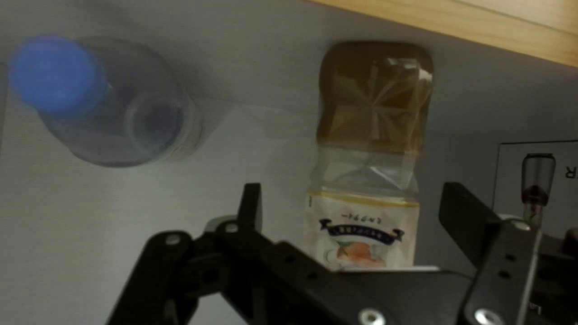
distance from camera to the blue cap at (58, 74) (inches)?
About 5.0in.

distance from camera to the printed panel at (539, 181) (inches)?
About 16.8in.

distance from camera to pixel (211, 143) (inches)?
About 14.9in.

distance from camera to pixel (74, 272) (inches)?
About 14.0in.

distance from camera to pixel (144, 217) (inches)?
About 14.5in.

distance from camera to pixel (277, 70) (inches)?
About 9.3in.

